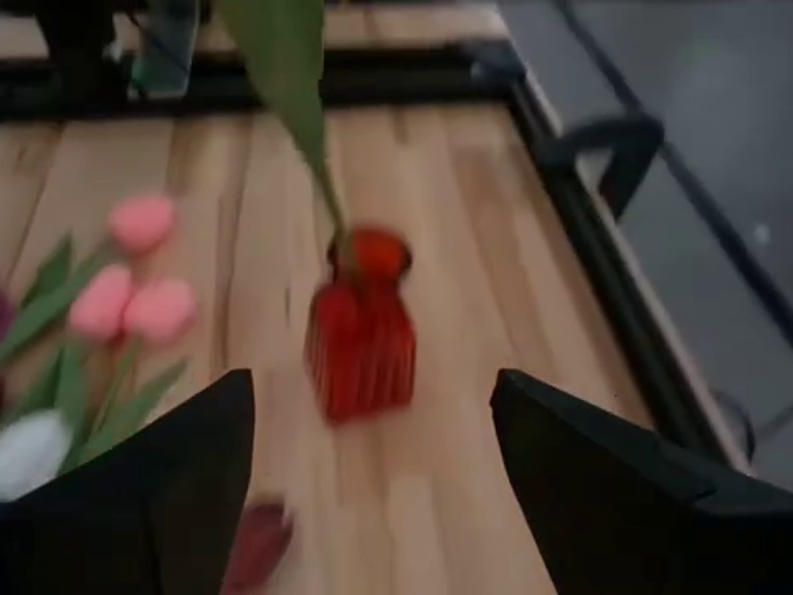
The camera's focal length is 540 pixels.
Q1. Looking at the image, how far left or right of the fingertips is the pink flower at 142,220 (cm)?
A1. Left by 13.9 centimetres.

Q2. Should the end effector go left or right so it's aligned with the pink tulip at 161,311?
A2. Left.

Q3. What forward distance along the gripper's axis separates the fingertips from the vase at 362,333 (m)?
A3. Roughly 0.141 metres.

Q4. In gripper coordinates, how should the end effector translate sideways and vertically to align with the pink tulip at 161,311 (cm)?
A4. Left by 11.2 centimetres; down by 6.5 centimetres.

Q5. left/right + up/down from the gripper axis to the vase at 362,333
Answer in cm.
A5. Right by 0.5 centimetres; down by 5.0 centimetres.

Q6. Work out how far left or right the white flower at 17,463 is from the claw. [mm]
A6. Left by 159 millimetres.

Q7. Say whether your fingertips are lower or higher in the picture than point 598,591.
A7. Higher.

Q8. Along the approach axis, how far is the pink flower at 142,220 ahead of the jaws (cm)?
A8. Roughly 26.9 centimetres.

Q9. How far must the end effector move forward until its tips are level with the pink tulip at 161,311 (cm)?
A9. Roughly 20.5 centimetres.

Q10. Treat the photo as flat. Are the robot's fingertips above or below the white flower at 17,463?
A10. Above.

